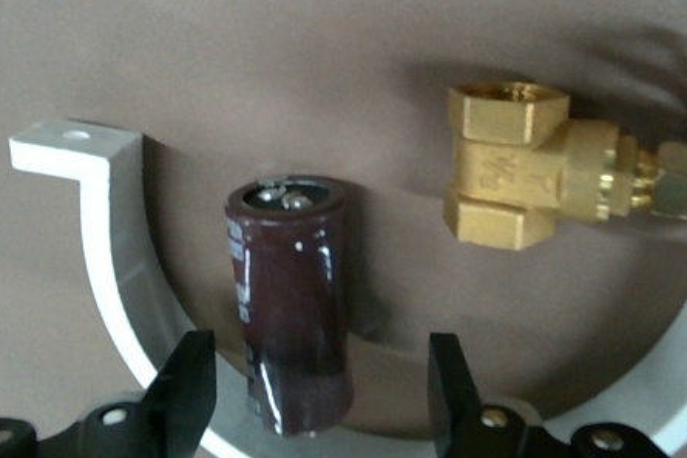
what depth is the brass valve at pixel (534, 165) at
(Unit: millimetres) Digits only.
127
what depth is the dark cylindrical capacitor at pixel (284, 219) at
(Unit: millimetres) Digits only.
137
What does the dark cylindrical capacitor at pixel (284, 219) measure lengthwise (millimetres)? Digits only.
65
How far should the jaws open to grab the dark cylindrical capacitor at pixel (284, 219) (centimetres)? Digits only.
2.5
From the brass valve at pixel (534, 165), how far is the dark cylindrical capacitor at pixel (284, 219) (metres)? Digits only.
0.057
